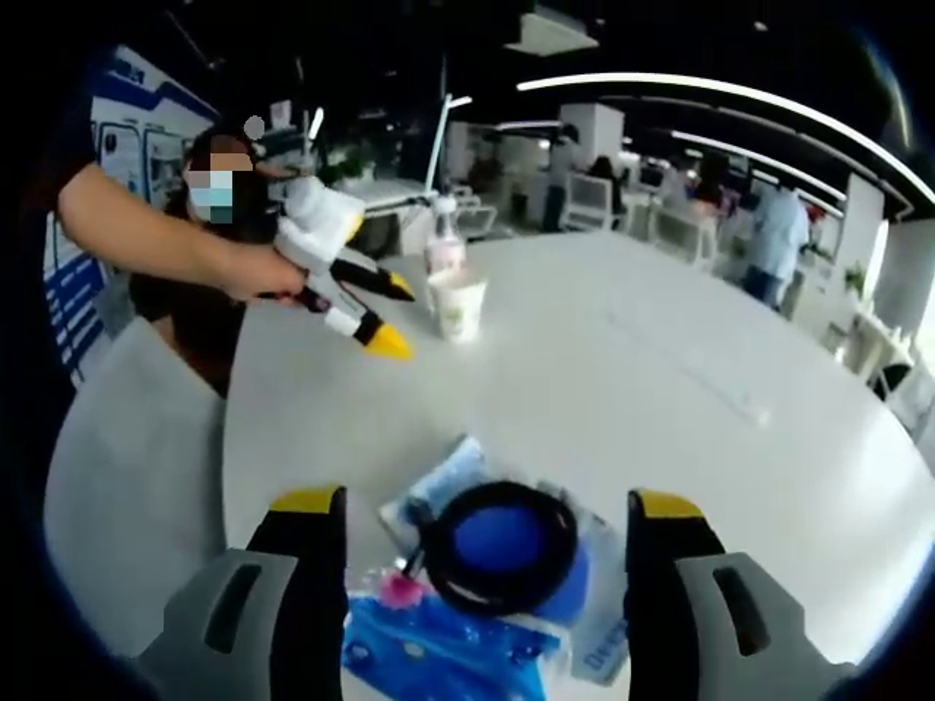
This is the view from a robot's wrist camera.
Operator: To grasp the cup at pixel (456, 291), what opening width is needed?
[A] 22.5 centimetres
[B] 44.3 centimetres
[C] 5.8 centimetres
[D] 11.5 centimetres
Robot: C
Operator: Depth to the cup at pixel (456, 291), please.
[A] 23.9 centimetres
[B] 35.8 centimetres
[C] 53.6 centimetres
[D] 80.3 centimetres
Robot: B
Operator: Quick question, how long is the cup at pixel (456, 291)?
[A] 6.8 centimetres
[B] 13.5 centimetres
[C] 19.1 centimetres
[D] 9.5 centimetres
Robot: D
